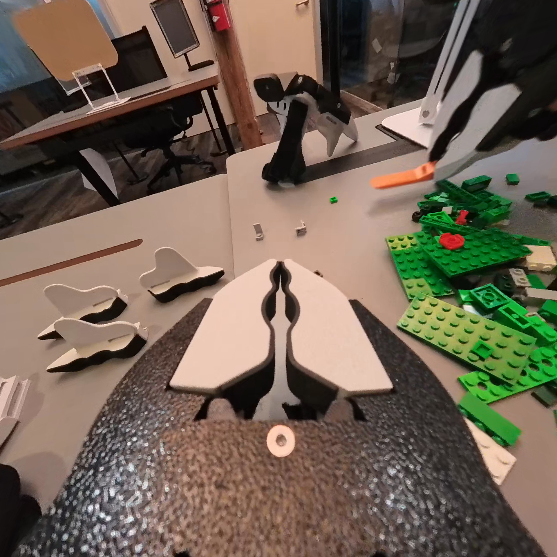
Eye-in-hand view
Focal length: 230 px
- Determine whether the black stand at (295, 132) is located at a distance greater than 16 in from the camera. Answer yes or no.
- No.
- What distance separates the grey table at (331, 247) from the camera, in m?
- 0.236 m.
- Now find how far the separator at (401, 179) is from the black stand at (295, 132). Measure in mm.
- 145 mm.
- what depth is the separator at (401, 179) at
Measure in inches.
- 10.0 in.
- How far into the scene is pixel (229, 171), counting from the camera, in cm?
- 41.0 cm.
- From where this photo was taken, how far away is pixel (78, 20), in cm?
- 105.8 cm.
